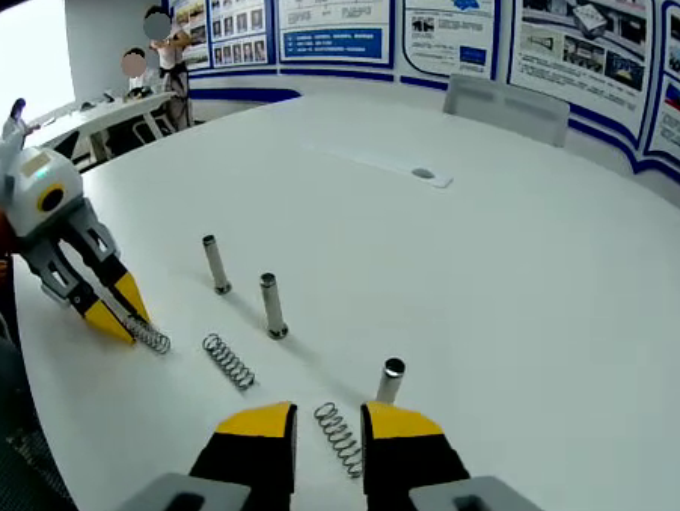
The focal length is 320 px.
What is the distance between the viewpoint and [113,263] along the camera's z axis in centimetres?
22.8

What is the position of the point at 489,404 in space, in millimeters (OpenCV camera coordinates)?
(108, 107, 193)

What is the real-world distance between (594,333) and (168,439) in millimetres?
379

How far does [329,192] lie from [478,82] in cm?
78.2

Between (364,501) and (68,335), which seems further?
(68,335)

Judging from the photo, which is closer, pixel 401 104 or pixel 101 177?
pixel 101 177

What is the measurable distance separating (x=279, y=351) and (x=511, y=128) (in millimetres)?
979

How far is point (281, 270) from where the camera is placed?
30.9 centimetres

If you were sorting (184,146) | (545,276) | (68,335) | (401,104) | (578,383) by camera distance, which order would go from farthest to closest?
(401,104), (184,146), (545,276), (68,335), (578,383)

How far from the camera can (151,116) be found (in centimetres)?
173.7

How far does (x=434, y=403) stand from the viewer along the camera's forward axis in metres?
0.199

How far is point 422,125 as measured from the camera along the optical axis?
795 millimetres

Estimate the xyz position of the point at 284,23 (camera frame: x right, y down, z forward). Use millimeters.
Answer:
(-481, -2082, 2268)

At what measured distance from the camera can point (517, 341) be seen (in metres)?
0.238

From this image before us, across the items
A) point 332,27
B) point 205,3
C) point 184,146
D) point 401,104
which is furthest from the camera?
point 205,3

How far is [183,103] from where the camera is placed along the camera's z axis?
82.25 inches

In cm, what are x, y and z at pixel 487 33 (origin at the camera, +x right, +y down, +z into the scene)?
(93.8, -138.3, 147.8)

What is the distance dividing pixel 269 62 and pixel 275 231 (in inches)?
116.75

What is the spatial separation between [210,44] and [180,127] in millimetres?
1622

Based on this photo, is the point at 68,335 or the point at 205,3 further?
the point at 205,3

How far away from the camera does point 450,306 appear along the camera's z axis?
27.3 centimetres

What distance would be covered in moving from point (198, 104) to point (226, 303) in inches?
167.94

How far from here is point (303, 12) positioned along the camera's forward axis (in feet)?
6.897
